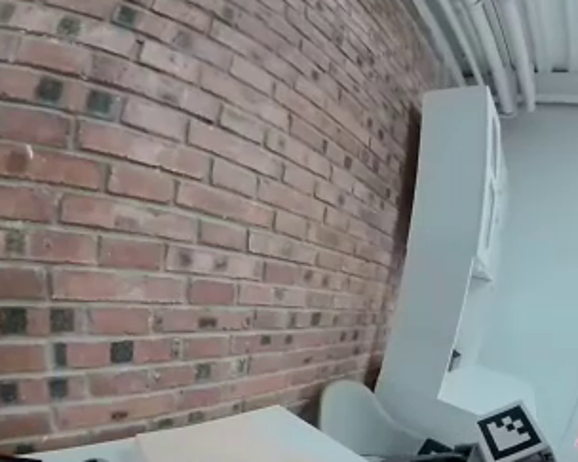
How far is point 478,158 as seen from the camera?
3.249ft

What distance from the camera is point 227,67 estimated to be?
59.2 cm

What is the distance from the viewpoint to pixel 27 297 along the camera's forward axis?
32.0 cm

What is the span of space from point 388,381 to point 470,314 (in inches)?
32.88

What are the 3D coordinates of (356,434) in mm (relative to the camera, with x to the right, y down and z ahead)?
(245, 647, 773)

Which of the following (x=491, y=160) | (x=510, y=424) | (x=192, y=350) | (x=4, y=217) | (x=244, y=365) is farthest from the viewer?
(x=491, y=160)

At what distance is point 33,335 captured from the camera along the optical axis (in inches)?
12.49

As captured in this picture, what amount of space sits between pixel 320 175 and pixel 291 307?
359 mm

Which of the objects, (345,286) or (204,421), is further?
(345,286)

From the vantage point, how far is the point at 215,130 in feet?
1.879

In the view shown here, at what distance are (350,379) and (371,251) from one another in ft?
1.593

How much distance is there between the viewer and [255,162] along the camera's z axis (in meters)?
0.644

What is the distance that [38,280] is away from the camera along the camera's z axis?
1.103 ft

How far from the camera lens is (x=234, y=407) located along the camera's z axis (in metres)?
0.592

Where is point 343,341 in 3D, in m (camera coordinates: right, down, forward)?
(0.193, 0.366, 0.925)

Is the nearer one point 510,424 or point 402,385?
point 510,424

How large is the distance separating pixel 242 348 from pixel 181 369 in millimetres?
159

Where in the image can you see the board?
(231, 440)
